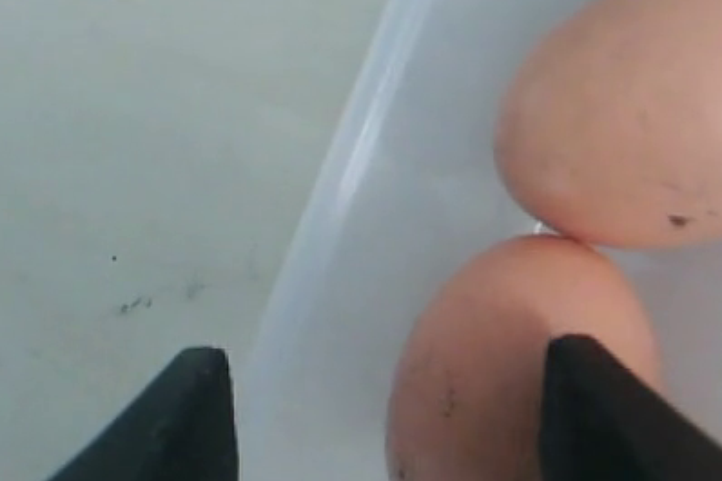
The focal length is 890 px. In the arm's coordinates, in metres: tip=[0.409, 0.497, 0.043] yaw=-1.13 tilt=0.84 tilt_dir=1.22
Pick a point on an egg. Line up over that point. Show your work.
Egg: at (706, 93)
Going straight down, the gripper lands at: (444, 406)
Offset right in the image: about 0.039 m
Offset up in the image: about 0.041 m
Image right, in the arm's axes = (cos(yaw), sin(yaw)) = (cos(-1.13), sin(-1.13)) = (0.427, -0.904)
Image up, in the arm's axes = (-sin(yaw), cos(yaw)) = (0.904, 0.427)
Move = offset right * image right + offset up * image up = 0.039 * (0.427, -0.904) + 0.041 * (0.904, 0.427) = (0.054, -0.018) m
Goal = tip + move = (0.409, 0.497) + (0.054, -0.018) = (0.463, 0.479) m
Length of the move = sqrt(0.054^2 + (-0.018)^2) = 0.057 m
Lined up before the move (within 0.02 m)? 0.057 >= 0.02, so no
